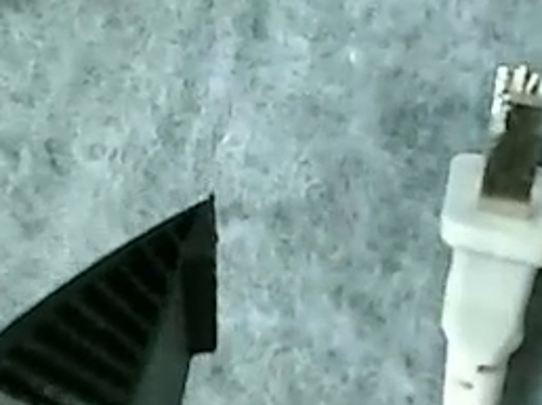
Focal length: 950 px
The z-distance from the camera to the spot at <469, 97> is 132 mm.
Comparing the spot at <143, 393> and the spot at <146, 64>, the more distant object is the spot at <146, 64>.
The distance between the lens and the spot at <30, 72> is 150 mm.
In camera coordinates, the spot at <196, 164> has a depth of 147 mm.
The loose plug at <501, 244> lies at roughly 129 mm from the camera.
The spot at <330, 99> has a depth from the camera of 138 mm.
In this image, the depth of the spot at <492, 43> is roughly 129 mm.
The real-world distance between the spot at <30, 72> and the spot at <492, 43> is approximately 72 mm.
